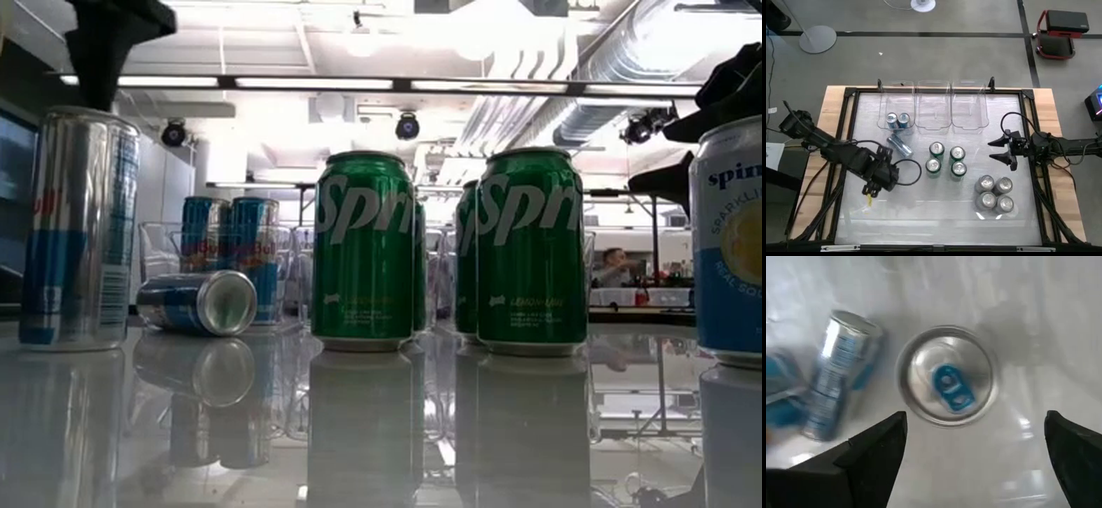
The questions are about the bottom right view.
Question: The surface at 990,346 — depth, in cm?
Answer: 23.3 cm

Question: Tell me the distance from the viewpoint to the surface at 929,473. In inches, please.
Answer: 11.5 in

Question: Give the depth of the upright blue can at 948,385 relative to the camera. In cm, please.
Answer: 25.4 cm

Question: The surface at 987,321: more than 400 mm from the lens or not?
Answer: No

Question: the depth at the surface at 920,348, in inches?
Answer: 9.9 in

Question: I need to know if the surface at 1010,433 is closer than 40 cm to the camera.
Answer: Yes

